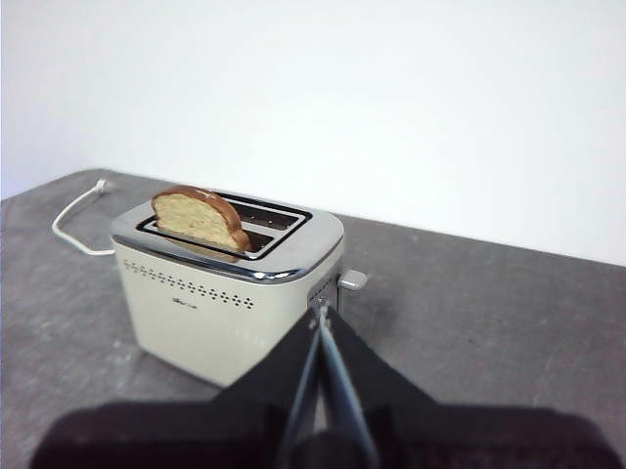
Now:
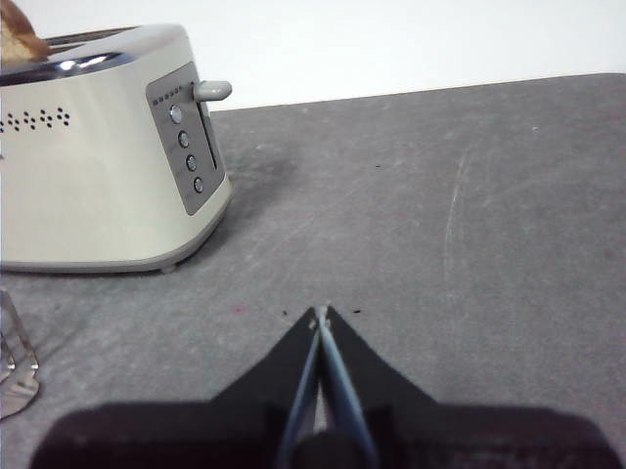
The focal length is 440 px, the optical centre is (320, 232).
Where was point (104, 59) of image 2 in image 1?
[287, 274]
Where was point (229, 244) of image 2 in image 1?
hidden
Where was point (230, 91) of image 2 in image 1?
[365, 285]
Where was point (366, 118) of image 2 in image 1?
[469, 270]
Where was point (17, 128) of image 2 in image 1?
[213, 298]
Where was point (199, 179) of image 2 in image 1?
hidden
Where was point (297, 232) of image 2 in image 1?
hidden
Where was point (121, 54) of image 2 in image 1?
[299, 270]
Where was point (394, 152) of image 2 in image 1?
[488, 327]
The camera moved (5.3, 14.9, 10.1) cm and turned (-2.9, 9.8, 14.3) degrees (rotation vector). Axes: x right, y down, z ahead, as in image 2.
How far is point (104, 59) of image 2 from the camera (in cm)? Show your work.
Match in image 1: (287, 274)
Lens distortion: small
Corrected for the turn = (287, 274) rotated by (2.9, -9.8, -14.3) degrees = (220, 269)
Shift in y = 269 − 59 = 210 px
Pixels from centre = 269 − 232 = 37 px
Depth = (focal length × move down − pixels from centre × move ahead) / shift = (440 × 14.9 − 37 × 10.1) / 210 = (6556 − 373.7) / 210 = 6182.3 / 210 = 29.4 cm
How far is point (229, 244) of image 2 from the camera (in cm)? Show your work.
Match in image 1: hidden, so can't triangulate
Depth by eye ≈ 41.1 cm
